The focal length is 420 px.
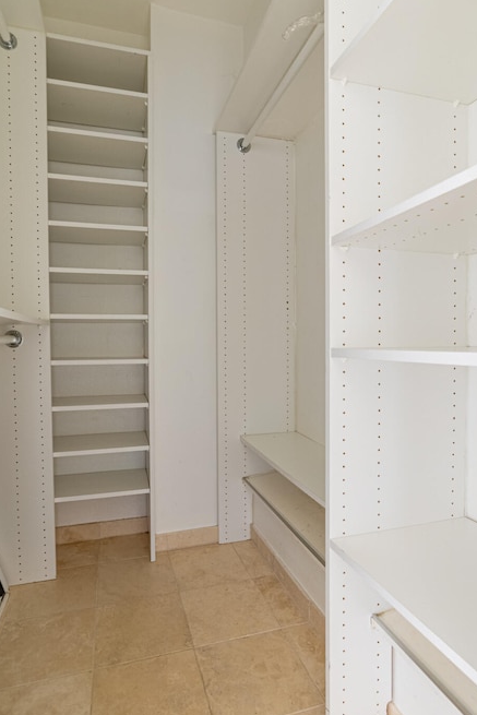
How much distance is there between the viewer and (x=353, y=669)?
3.52ft

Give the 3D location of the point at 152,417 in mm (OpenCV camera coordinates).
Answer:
(-430, 304, 2089)

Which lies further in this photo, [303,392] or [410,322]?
[303,392]

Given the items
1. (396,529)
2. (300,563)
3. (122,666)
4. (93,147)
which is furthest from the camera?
(93,147)

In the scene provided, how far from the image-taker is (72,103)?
210 centimetres

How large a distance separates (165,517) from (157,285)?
1.21 meters

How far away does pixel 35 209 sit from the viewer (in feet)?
6.30

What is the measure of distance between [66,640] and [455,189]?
1849 millimetres

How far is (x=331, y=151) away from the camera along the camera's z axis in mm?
1078

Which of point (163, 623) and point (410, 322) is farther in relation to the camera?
point (163, 623)

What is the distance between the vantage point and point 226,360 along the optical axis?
7.27 feet

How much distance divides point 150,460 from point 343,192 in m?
1.58

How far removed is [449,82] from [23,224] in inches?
67.4

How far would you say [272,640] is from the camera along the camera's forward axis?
149cm

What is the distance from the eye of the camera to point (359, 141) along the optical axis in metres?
1.10

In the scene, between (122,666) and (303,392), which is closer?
(122,666)

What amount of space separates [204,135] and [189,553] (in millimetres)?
2176

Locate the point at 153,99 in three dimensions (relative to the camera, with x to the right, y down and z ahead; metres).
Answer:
(-0.41, -1.25, 2.10)

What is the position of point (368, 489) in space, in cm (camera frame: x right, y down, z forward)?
(35, 35, 110)

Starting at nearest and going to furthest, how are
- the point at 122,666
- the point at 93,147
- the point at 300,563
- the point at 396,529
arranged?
the point at 396,529
the point at 122,666
the point at 300,563
the point at 93,147

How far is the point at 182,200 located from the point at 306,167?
25.7 inches

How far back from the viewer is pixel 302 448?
2.01 m

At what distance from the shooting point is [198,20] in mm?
2228
